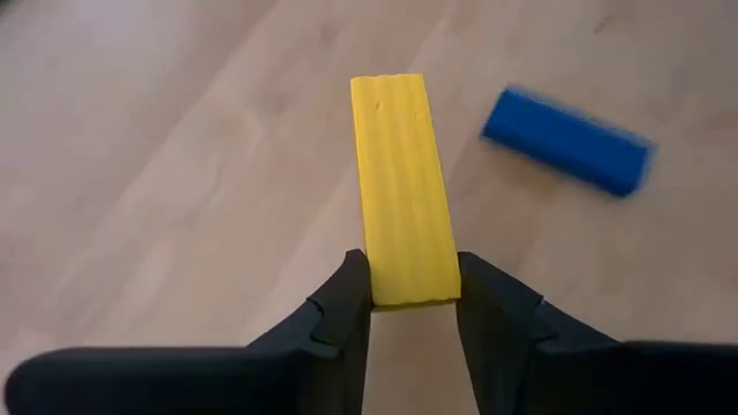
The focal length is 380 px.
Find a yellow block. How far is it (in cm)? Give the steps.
Position in the image: (408, 234)
Edge pixels: (361, 195), (443, 183)
Size in pixels = sqrt((443 - 361)**2 + (195 - 183)**2) = 83 px
Actual size ~ 2.3 cm
Depth = focal length * actual size / size in pixels = 380 * 2.3 / 83 = 10.5 cm
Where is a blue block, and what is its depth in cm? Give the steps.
Position in the image: (593, 150)
Edge pixels: (496, 106), (644, 173)
Size in pixels = sqrt((644 - 496)**2 + (173 - 106)**2) = 162 px
Actual size ~ 6.9 cm
Depth = focal length * actual size / size in pixels = 380 * 6.9 / 162 = 16.2 cm
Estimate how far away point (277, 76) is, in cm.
20.3
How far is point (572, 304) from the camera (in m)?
0.157
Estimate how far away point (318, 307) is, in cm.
7.2
